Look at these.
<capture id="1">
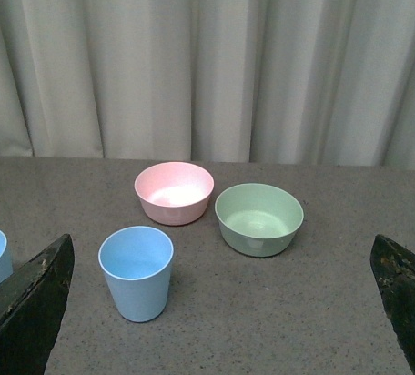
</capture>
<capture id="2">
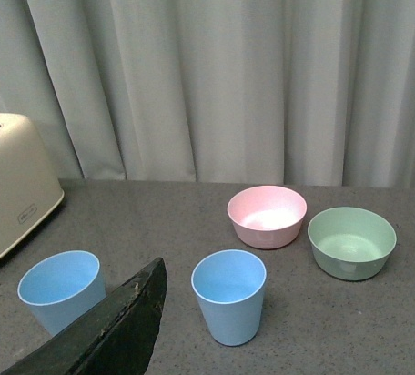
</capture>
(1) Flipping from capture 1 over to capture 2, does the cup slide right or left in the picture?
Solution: Right.
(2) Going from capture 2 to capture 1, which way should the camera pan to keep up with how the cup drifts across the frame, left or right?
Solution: Left.
